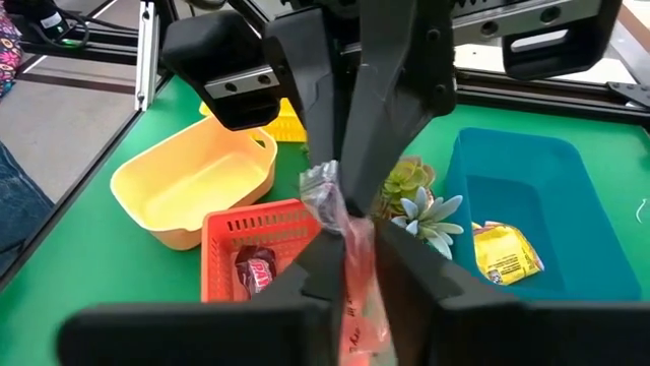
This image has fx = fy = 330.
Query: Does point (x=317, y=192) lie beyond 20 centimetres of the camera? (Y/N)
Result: N
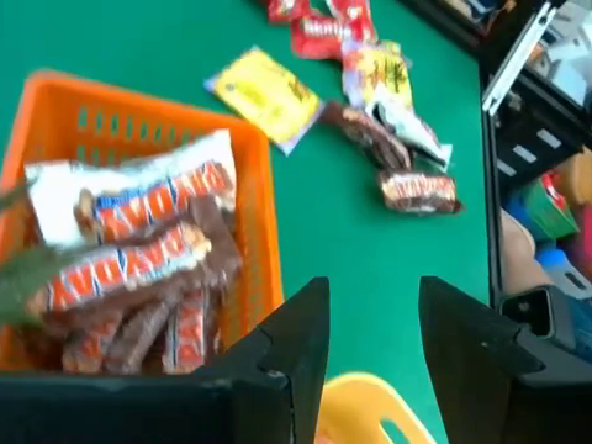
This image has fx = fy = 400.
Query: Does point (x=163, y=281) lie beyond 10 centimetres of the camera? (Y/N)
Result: Y
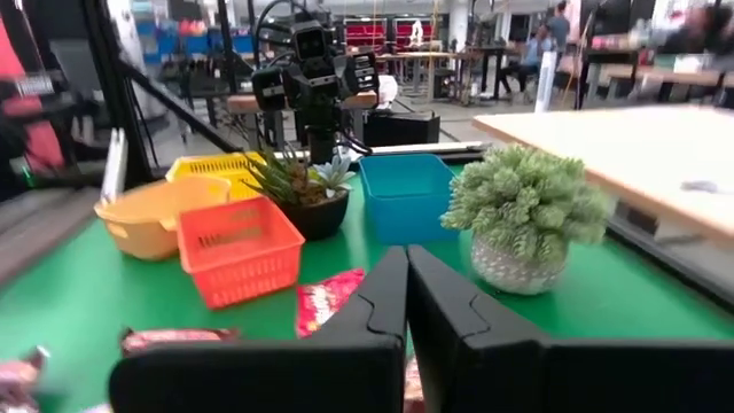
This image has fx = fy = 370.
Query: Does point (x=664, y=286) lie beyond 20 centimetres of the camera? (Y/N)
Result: Y
